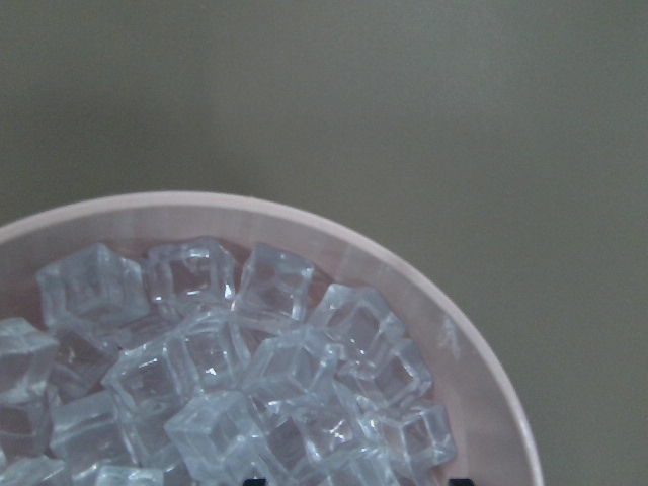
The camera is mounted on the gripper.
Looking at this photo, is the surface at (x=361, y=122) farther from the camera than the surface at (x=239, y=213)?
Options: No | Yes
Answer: Yes
